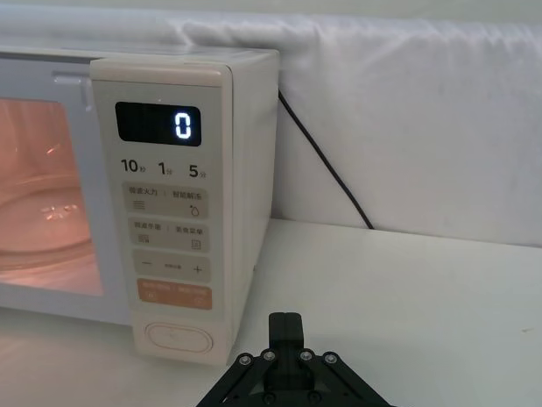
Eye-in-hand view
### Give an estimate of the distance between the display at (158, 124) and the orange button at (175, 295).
roughly 131 millimeters

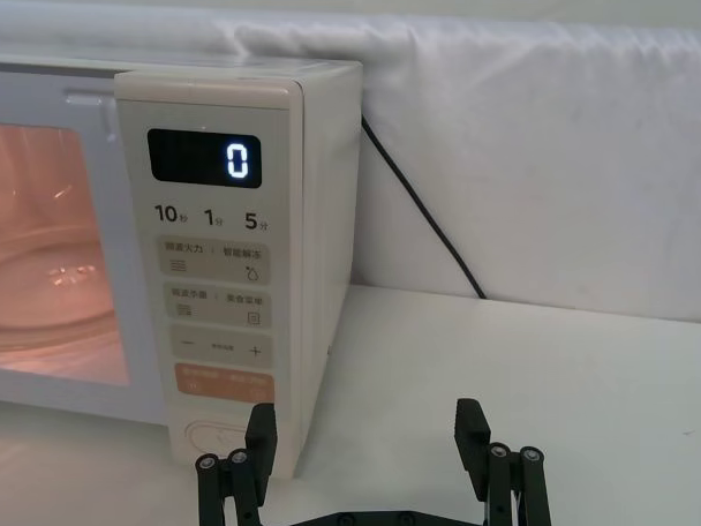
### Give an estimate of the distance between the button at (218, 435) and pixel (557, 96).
roughly 422 millimeters

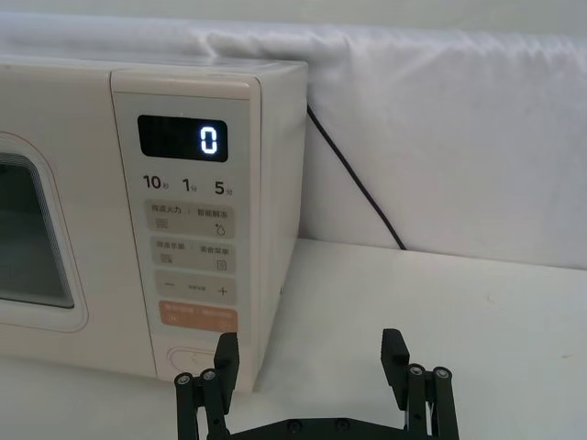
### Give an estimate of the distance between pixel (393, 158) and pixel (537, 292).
roughly 259 millimeters

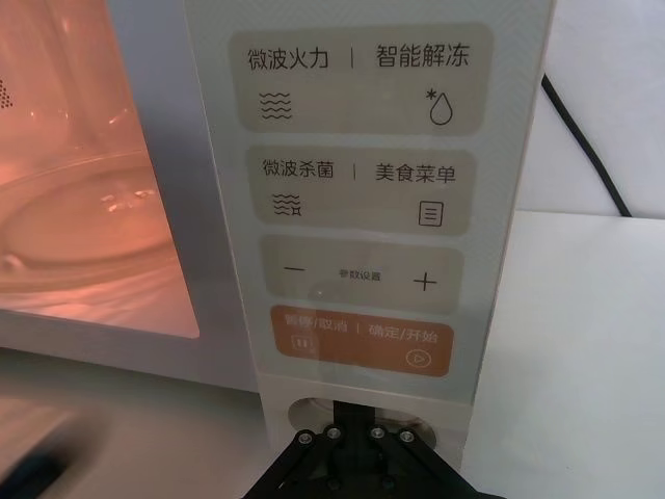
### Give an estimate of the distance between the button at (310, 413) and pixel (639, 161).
roughly 372 millimeters

